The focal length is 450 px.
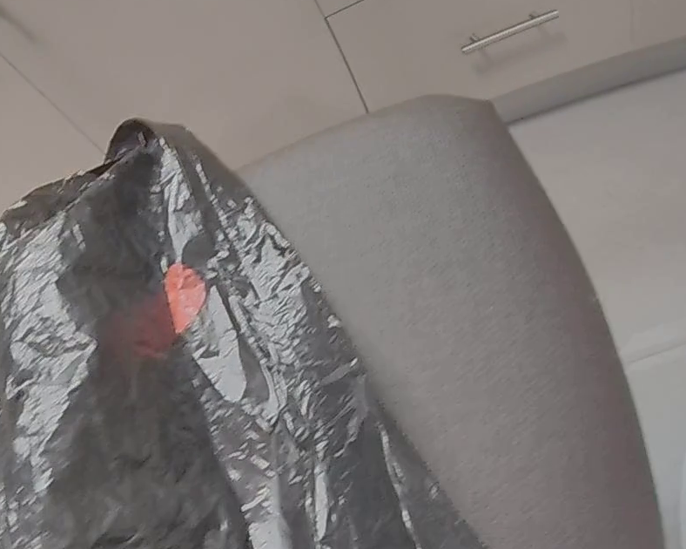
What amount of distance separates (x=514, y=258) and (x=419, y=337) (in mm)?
46

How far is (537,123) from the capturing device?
82.6cm

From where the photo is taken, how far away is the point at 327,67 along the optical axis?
2.075ft

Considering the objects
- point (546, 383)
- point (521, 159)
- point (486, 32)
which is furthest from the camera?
point (486, 32)

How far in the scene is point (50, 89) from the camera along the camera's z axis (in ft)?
1.716

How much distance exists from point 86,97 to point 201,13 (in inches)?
7.73

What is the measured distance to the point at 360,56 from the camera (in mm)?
633

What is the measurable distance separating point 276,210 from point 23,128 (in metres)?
0.564

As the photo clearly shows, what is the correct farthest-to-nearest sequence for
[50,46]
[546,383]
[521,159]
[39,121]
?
[39,121] > [50,46] > [521,159] > [546,383]

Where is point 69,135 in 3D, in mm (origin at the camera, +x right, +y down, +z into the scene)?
(-384, -226, 583)

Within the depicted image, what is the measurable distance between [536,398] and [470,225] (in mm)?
71

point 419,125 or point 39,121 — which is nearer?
point 419,125

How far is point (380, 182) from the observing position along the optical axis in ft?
0.695

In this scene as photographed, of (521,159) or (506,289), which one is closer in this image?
(506,289)

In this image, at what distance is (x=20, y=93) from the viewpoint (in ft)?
1.674

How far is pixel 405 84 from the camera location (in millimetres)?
682

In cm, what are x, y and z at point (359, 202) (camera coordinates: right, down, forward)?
(0.8, -3.2, 20.8)

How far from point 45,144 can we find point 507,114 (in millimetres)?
761

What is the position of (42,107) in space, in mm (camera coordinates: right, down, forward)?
(-400, -261, 538)

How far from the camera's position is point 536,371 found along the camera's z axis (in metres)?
0.143

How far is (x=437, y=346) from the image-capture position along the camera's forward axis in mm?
158

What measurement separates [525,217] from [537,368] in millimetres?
65

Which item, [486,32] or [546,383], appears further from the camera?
[486,32]
